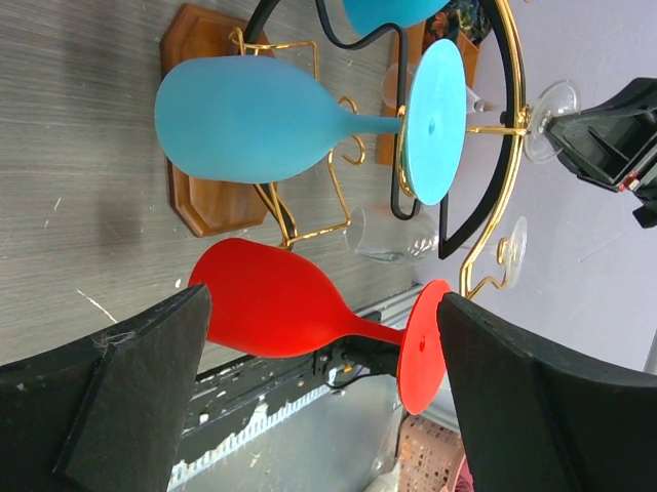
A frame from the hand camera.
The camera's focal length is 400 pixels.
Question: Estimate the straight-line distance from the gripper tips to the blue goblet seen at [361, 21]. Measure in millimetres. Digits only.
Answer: 339

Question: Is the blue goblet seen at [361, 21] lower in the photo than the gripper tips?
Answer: no

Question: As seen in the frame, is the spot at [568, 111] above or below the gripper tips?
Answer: above

